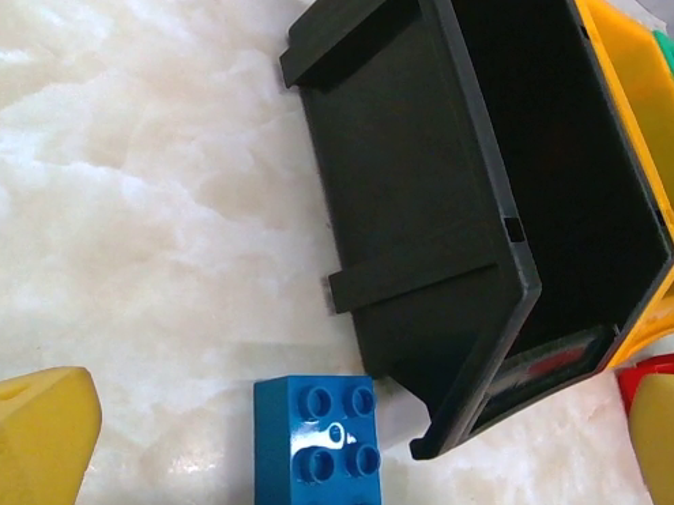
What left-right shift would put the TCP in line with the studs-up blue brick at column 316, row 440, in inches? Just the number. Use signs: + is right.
-0.5

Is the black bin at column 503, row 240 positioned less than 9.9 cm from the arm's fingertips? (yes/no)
yes

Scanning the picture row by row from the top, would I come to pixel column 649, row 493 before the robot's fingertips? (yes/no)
no

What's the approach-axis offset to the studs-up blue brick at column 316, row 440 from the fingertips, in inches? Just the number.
1.4

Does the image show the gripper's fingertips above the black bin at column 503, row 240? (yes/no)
no

